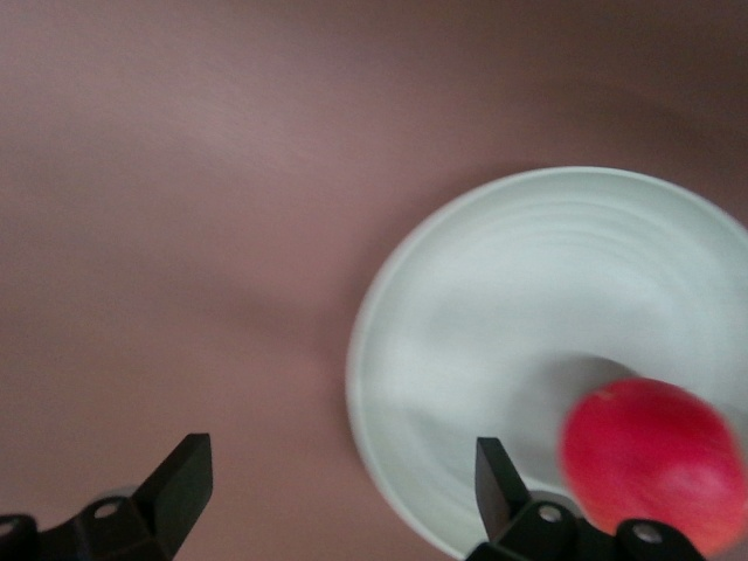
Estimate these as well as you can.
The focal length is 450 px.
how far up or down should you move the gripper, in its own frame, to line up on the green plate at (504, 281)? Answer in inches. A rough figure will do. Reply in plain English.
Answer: In the gripper's frame, the vertical correction needed to align with the green plate at (504, 281) is 2 in up.
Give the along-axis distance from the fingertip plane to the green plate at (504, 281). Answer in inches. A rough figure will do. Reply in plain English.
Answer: Moving straight along its axis, the tool tip reaches the level of the green plate at (504, 281) after 4 in.
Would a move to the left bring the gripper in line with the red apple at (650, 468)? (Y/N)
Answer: N
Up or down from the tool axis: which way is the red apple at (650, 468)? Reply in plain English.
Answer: In the tool frame, the vertical direction toward the red apple at (650, 468) is down.
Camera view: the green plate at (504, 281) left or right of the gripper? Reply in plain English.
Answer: The green plate at (504, 281) lies to the gripper's right.
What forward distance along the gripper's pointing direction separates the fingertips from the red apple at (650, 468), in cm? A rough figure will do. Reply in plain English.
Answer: The fingertips would draw level with the red apple at (650, 468) after a forward move of 3 cm.
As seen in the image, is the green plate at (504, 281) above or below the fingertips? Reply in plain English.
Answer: In the image, the green plate at (504, 281) is above the fingertips.
